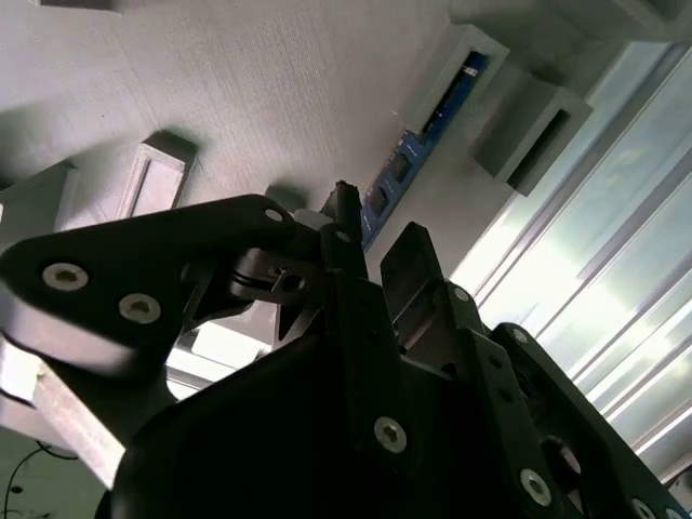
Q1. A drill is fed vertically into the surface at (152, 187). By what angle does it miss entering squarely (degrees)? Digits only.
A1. 4

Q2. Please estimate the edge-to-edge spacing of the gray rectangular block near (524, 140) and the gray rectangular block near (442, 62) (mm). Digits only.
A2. 20

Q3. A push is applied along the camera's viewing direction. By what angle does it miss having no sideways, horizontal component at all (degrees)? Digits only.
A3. 30

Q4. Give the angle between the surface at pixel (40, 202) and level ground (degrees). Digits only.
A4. 89

